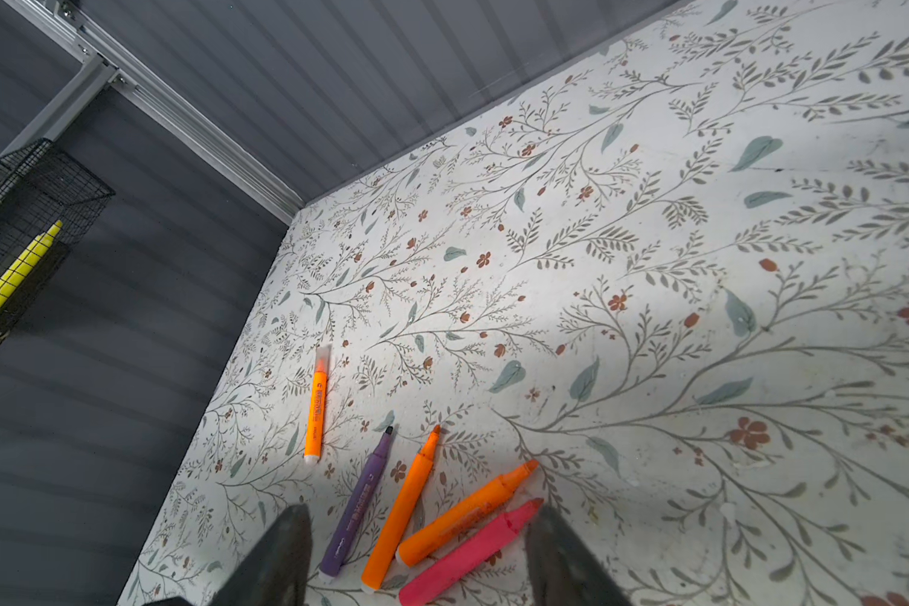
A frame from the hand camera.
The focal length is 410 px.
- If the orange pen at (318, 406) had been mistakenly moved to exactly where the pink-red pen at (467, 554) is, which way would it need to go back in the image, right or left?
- Left.
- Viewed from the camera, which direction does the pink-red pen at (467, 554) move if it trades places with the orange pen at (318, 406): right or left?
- Left.
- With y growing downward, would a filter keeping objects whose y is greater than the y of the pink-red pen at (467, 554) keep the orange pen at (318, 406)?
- No.
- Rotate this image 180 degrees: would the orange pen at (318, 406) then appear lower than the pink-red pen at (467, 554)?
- Yes.
